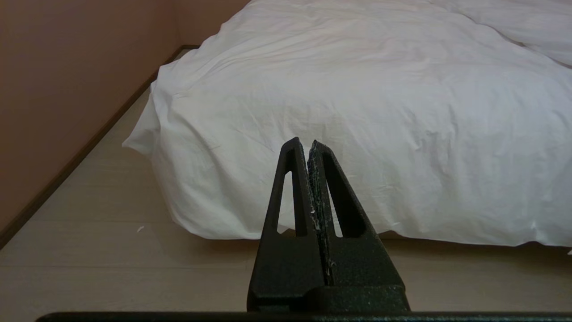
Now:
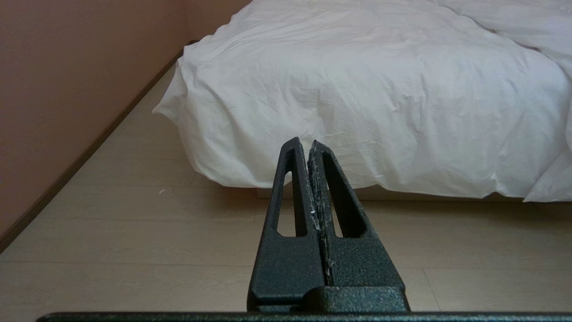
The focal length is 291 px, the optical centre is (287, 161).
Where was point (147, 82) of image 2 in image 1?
[132, 94]
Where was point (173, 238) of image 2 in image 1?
[150, 292]
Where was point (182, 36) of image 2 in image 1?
[173, 41]
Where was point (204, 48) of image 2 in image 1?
[184, 69]
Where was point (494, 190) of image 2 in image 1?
[532, 240]
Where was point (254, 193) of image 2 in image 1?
hidden
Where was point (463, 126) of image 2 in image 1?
[500, 168]
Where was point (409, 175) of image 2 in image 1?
[431, 223]
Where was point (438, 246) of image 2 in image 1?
[462, 300]
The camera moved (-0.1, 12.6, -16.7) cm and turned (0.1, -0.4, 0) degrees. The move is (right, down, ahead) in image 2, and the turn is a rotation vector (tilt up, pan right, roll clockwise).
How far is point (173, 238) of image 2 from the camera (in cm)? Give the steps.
In image 1: (150, 292)
Lens distortion: small
With the camera's turn undone = (150, 292) rotated by (-0.1, 0.4, 0) degrees = (152, 292)
Parallax in y = 292 - 238 = 54 px
Pixels from centre = 292 - 161 = 131 px
Depth = (focal length · move down - pixels from centre · move ahead) / parallax = (291 · 12.6 - 131 · (-16.7)) / 54 = (3666.6 - (-2187.7)) / 54 = 5854.3 / 54 = 108.4 cm
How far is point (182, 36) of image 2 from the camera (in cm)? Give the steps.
In image 1: (173, 41)
Lens distortion: small
With the camera's turn undone = (173, 41) rotated by (-0.1, 0.4, 0) degrees = (175, 42)
Parallax in x = 175 - 182 = -7 px, too small to triangulate
Estimated depth ≈ 270.6 cm
